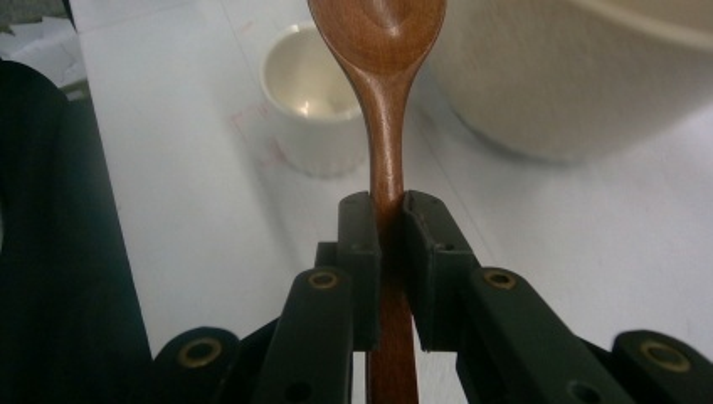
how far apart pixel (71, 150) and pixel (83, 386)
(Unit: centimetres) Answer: ~18.9 cm
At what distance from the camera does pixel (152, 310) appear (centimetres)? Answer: ~20.6 cm
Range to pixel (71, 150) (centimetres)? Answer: ~31.1 cm
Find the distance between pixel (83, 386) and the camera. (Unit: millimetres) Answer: ~256 mm
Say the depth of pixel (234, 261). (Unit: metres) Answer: ~0.217 m
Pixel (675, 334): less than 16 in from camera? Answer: yes
